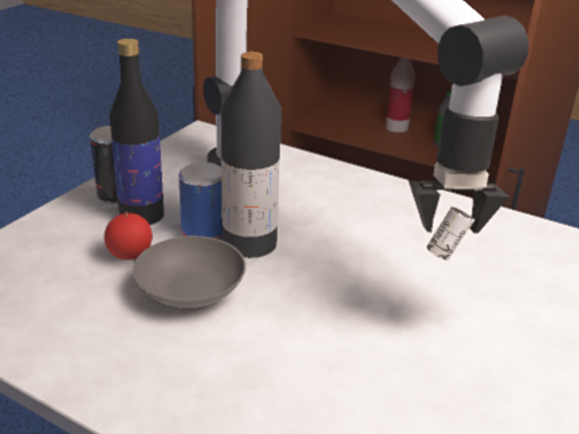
est. distance the bottle at (x=251, y=161) to the spot at (x=542, y=214): 153 cm
range to the spot at (x=542, y=214): 229 cm
real distance the battery at (x=449, y=233) to the bowl at (x=189, y=271): 40 cm
the spot at (x=405, y=219)–the spot at (x=544, y=200) distance: 116 cm
distance from camera to the bowl at (x=189, y=271): 107 cm
